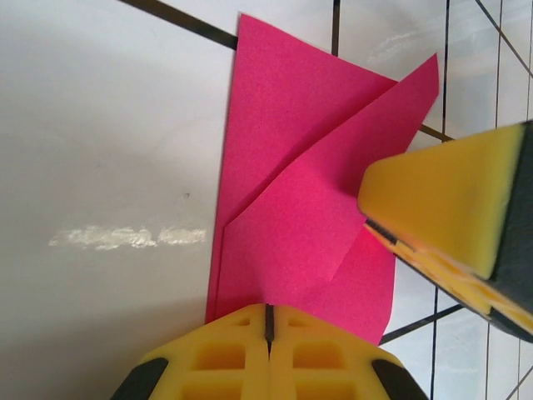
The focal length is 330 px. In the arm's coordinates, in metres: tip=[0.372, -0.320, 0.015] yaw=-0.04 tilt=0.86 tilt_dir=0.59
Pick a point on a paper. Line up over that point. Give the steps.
Paper: at (313, 117)
Where the gripper would land: (259, 317)
Error right in the picture ~ 0.023 m
Error up in the picture ~ 0.063 m
Picture right, in the arm's axes = (cos(yaw), sin(yaw)) = (cos(-0.04), sin(-0.04)) = (0.999, -0.040)
Picture up, in the arm's axes = (-sin(yaw), cos(yaw)) = (0.040, 0.999)
Move = error right * picture right + error up * picture up = 0.023 * (0.999, -0.040) + 0.063 * (0.040, 0.999) = (0.025, 0.062) m
Target = tip + move = (0.372, -0.320) + (0.025, 0.062) = (0.397, -0.258) m
Distance to move = sqrt(0.025**2 + 0.062**2) = 0.067 m
Lined up to begin with (within 0.02 m)? 0.067 >= 0.02, so no
